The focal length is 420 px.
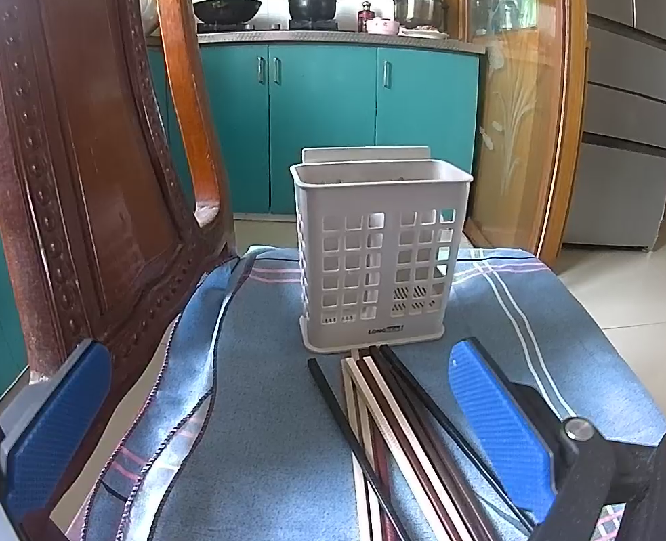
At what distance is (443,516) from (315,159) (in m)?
0.31

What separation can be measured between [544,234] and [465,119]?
2.180ft

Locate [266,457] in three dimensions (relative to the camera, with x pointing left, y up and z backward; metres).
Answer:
(0.041, -0.128, -0.261)

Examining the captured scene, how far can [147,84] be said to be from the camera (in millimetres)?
275

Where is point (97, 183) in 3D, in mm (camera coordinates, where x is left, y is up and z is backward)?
(142, 51, -219)

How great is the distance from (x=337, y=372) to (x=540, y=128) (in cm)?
108.2

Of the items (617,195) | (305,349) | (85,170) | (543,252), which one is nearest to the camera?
(85,170)

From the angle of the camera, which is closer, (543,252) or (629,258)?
(543,252)

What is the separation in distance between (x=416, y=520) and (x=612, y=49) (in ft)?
5.98

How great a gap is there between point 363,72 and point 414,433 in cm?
145.6

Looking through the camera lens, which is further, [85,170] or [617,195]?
[617,195]

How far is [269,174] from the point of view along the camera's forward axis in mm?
1643

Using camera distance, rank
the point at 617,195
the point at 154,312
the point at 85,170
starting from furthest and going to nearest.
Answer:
the point at 617,195
the point at 154,312
the point at 85,170

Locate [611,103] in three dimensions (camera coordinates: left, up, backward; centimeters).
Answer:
(-118.8, 63.9, -134.4)

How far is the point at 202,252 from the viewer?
1.221 ft

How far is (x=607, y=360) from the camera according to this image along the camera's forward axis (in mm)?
328

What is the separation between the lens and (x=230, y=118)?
152.5cm

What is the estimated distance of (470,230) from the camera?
5.606 feet

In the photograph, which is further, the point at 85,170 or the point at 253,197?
the point at 253,197

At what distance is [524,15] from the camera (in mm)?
1082

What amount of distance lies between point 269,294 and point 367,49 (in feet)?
4.30

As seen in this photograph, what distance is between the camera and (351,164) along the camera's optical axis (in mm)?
368

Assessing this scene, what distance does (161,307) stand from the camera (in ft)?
0.95
